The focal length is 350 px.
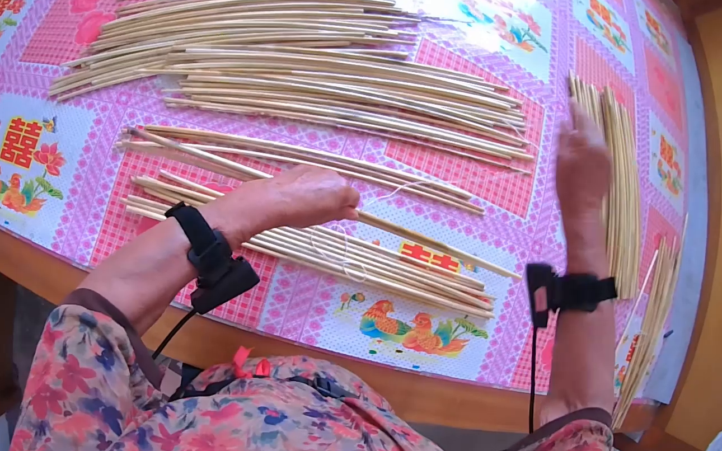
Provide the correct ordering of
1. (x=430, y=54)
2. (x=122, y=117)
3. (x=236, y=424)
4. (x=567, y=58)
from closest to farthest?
(x=236, y=424) < (x=122, y=117) < (x=430, y=54) < (x=567, y=58)

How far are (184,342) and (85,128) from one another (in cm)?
39.5

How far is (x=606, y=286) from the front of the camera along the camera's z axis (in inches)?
11.10

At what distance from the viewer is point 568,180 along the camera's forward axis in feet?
1.022

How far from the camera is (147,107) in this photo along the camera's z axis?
0.444 metres

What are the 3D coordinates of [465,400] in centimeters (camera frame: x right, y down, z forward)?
(19.6, 31.2, 54.8)

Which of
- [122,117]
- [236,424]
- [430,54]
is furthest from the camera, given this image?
[430,54]

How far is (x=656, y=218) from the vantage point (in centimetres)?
72.7

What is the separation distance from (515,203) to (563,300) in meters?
0.299

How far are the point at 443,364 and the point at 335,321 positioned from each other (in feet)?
0.669

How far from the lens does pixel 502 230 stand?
0.570 m

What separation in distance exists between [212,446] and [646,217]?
41.85 inches

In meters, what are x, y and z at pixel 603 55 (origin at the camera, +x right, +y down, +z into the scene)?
(0.674, -0.484, 0.692)

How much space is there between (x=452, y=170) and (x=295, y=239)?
278mm

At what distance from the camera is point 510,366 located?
0.567 meters

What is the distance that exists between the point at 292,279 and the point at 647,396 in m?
1.145

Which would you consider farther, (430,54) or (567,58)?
(567,58)

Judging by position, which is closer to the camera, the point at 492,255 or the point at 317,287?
the point at 317,287

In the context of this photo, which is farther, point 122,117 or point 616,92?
point 616,92

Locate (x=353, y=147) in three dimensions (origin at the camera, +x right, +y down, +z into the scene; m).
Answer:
(-0.010, -0.118, 0.513)

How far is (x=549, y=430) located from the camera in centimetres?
25.2

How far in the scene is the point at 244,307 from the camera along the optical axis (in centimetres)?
46.8

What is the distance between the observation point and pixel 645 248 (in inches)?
27.82
